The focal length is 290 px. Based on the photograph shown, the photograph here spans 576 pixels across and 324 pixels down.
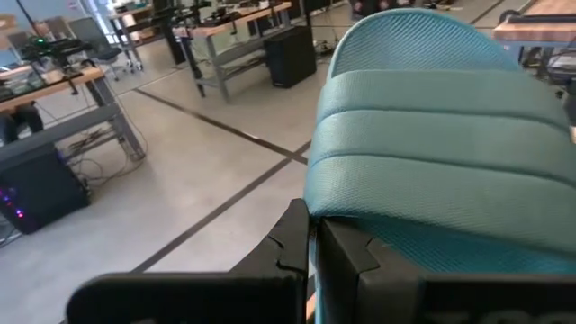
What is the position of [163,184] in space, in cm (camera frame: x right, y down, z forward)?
(-105.0, 16.9, 241.5)

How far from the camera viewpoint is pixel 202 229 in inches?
75.41

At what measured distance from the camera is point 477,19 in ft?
13.870

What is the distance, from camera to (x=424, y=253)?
0.101 metres

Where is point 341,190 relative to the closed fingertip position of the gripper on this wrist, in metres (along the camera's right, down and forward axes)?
(0.006, -0.011, -0.016)

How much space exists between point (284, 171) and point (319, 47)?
9.315ft

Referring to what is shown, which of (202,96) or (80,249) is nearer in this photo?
(80,249)

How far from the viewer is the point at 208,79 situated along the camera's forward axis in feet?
12.401

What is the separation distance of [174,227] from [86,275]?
0.558 metres

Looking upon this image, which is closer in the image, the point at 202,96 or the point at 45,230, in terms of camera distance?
the point at 45,230

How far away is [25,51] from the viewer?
2.111 m

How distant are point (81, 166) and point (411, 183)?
348.2 cm

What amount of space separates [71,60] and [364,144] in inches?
121.63

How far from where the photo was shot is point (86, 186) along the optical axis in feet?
8.381

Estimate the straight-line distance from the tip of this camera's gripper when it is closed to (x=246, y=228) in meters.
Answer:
1.819

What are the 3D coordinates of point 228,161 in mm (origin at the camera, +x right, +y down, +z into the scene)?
(-537, -26, 2541)

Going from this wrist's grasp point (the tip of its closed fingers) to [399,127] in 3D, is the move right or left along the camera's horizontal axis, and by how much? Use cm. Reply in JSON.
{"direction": "right", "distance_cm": 2.9}

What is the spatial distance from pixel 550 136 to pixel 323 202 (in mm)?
79

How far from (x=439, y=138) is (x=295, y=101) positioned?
10.841 ft

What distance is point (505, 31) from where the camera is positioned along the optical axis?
1.351 meters

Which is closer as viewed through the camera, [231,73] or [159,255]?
[159,255]

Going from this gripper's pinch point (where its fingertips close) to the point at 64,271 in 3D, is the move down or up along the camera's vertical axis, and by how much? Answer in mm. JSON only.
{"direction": "down", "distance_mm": 648}

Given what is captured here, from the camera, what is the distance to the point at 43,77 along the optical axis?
7.022 feet

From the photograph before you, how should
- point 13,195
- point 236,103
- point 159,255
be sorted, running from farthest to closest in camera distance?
point 236,103 > point 13,195 > point 159,255

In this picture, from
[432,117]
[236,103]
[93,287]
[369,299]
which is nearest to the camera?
[93,287]

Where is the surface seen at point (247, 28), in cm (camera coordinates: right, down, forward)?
(-53.4, -170.0, 362.5)

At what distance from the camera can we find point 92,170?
2.780 m
